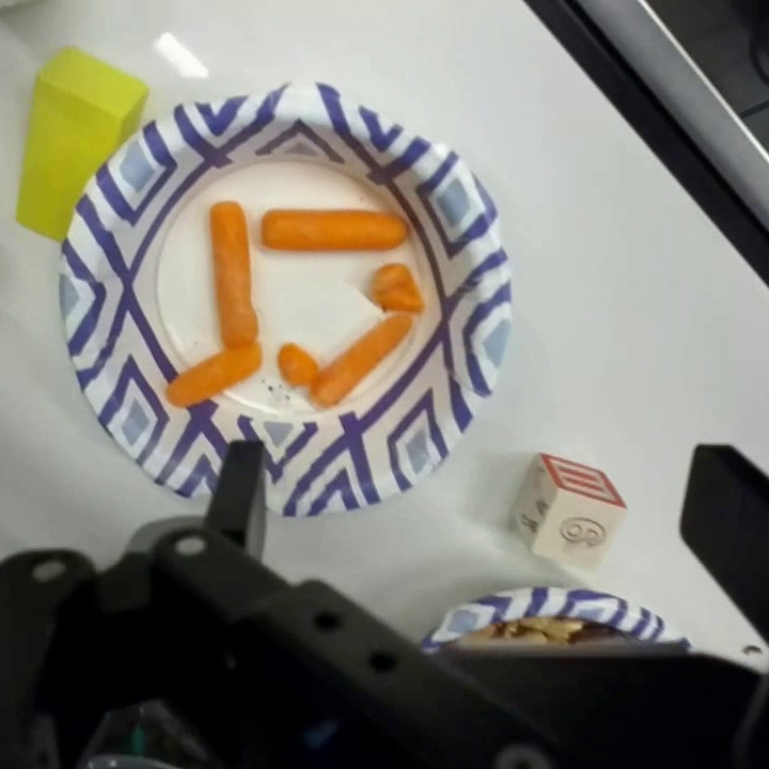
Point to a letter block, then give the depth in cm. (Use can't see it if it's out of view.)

(570, 514), 29.8 centimeters

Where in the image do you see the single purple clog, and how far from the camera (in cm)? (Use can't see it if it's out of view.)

can't see it

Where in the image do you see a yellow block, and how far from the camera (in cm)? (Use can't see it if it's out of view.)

(78, 138), 25.9 centimeters

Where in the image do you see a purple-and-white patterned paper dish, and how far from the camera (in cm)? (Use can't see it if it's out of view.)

(474, 257), 25.2 centimeters

